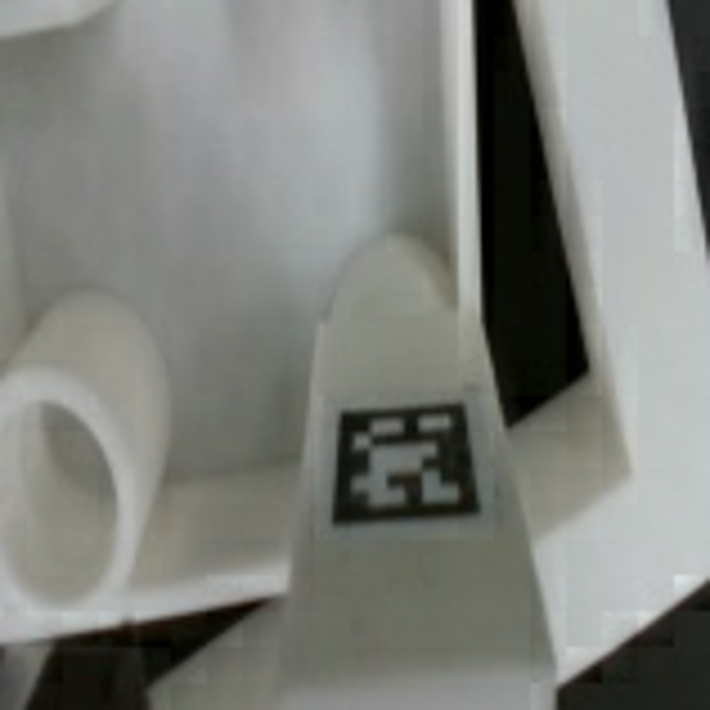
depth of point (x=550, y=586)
Point (x=550, y=586) sits about 0.144 m away.
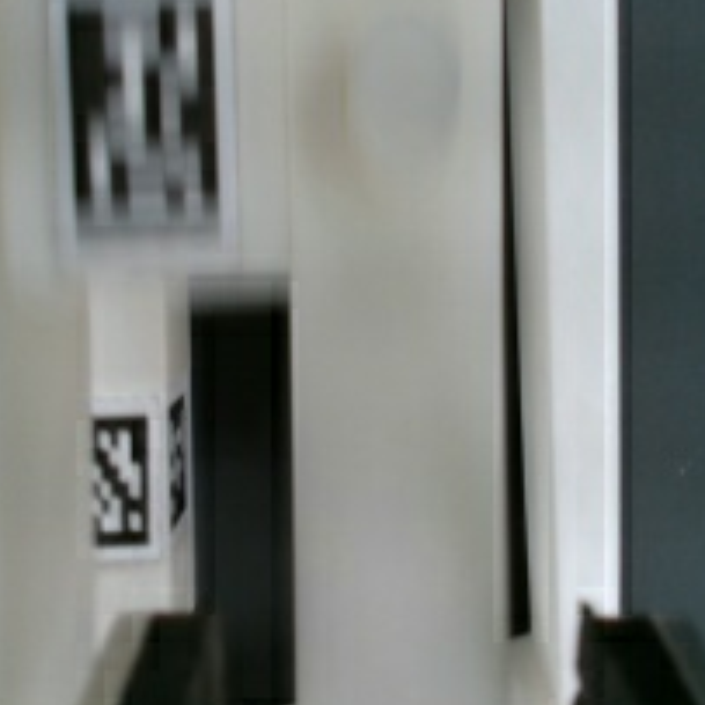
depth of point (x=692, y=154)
Point (x=692, y=154) sits about 0.182 m away.
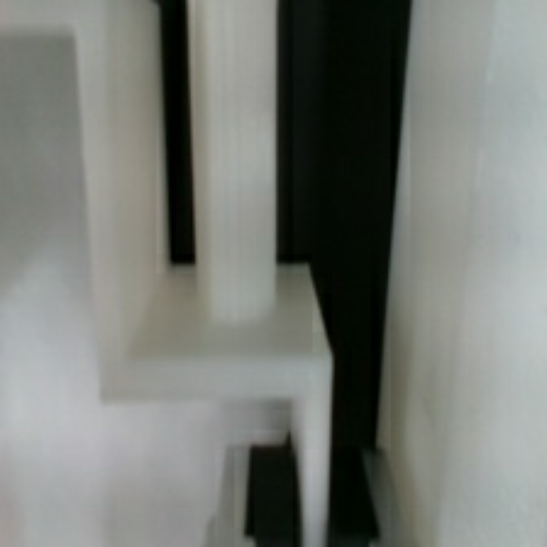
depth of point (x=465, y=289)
Point (x=465, y=289) sits about 0.060 m away.
